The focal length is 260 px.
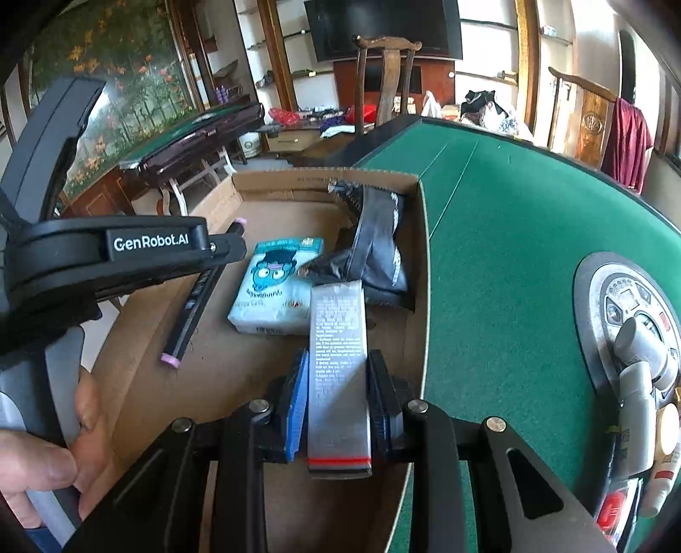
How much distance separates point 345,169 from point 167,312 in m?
0.204

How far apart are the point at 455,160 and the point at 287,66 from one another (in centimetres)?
263.5

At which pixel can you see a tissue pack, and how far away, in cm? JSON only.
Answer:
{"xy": [277, 285], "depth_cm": 16.2}

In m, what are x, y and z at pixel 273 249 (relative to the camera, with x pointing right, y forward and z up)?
(-0.046, 0.185, 0.028)

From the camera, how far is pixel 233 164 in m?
2.500

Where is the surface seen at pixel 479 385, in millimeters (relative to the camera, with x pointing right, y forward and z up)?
(85, 135, -59)

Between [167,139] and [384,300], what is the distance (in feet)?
5.602

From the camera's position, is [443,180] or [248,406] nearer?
[248,406]

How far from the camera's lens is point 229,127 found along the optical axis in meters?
1.240

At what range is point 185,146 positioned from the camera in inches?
42.55

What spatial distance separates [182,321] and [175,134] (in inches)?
66.83

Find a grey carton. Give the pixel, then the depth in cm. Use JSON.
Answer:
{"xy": [338, 362], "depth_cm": 11.5}

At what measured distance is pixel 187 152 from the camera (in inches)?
43.58

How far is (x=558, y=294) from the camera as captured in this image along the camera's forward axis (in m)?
0.161

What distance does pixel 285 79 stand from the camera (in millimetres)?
1971

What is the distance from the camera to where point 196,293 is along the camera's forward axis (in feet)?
0.577

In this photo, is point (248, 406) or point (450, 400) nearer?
point (248, 406)

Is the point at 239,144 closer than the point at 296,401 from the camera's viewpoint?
No

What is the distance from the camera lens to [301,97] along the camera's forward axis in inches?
84.99
